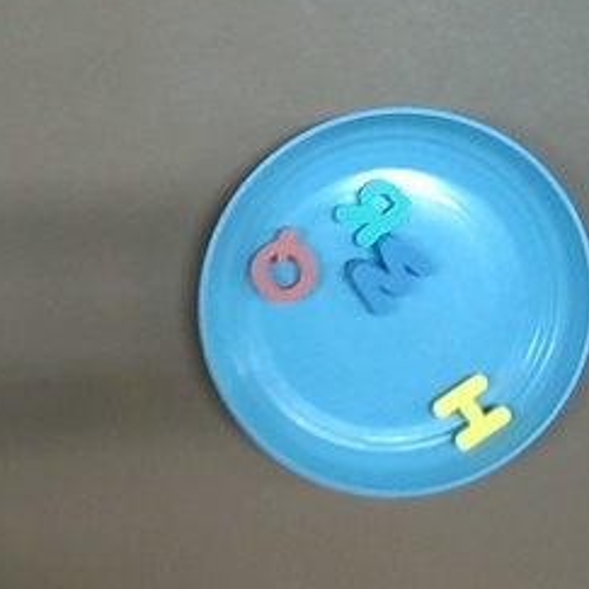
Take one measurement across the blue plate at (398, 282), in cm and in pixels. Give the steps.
True size ≈ 19.6 cm
Edge pixels: (397, 110), (397, 495)
Apparent size = 495 − 110 = 385 px
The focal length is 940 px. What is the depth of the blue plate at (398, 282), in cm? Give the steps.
Distance = focal length × true size ÷ apparent size = 940 × 19.6 ÷ 385 = 47.9 cm
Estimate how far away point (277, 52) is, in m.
0.467
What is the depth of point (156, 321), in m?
0.491
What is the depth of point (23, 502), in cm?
50.8
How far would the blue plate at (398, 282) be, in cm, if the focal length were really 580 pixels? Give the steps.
Distance = focal length × true size ÷ apparent size = 580 × 19.6 ÷ 385 = 29.5 cm
